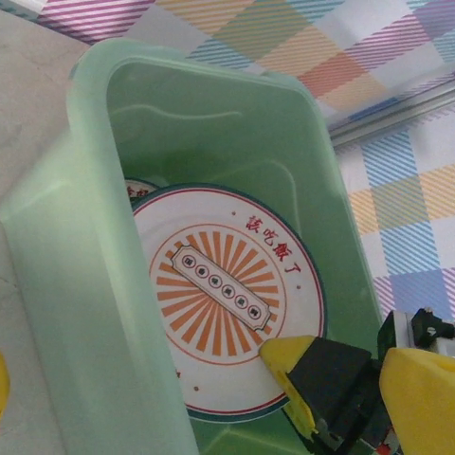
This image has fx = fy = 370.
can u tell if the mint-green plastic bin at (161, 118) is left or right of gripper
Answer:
Left
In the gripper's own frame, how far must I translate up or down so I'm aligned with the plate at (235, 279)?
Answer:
9.1 centimeters down
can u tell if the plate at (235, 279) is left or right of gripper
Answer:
Right
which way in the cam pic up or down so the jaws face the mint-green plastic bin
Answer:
Up
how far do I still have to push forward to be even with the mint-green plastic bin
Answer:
20.4 centimeters
